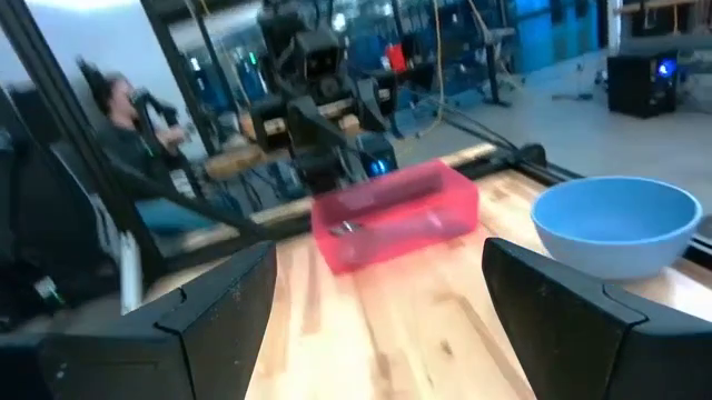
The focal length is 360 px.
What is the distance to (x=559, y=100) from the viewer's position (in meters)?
3.923

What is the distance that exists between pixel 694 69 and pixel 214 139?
3.497 m

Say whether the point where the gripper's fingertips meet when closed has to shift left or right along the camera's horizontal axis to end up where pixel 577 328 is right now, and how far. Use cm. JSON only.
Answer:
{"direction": "right", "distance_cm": 3.5}

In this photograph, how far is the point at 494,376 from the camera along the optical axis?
32.7 cm

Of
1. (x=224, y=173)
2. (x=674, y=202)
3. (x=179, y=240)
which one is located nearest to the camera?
(x=674, y=202)

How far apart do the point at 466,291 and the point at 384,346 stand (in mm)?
121

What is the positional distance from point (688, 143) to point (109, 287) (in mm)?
3095

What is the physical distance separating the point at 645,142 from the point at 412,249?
2750mm

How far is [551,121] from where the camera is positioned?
11.046ft

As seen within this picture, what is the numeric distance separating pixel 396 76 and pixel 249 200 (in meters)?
1.471

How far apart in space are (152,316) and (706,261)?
0.495 m

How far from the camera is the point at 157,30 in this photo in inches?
81.25

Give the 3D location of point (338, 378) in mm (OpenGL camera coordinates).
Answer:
(-17, -188, -373)

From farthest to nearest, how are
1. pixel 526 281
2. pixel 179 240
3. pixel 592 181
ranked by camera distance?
pixel 179 240, pixel 592 181, pixel 526 281

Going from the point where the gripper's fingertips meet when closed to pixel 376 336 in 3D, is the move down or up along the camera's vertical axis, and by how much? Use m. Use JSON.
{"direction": "down", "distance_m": 0.140}

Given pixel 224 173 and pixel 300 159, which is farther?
pixel 224 173

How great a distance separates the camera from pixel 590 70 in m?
4.352

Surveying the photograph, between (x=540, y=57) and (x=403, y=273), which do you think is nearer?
(x=403, y=273)

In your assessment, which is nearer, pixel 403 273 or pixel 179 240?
pixel 403 273

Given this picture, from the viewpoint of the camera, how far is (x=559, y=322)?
0.079m

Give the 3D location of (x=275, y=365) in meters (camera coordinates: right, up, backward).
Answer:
(-0.091, -0.193, -0.414)

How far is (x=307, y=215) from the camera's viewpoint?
2.462 feet

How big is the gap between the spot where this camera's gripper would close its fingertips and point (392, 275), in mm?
412

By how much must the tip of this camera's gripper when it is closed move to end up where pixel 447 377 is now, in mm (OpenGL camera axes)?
(77, -152, -230)

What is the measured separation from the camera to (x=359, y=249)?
1.730 feet

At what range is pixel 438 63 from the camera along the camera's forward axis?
396.9 cm

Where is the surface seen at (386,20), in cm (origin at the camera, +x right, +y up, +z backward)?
(36.3, 200.5, -409.7)
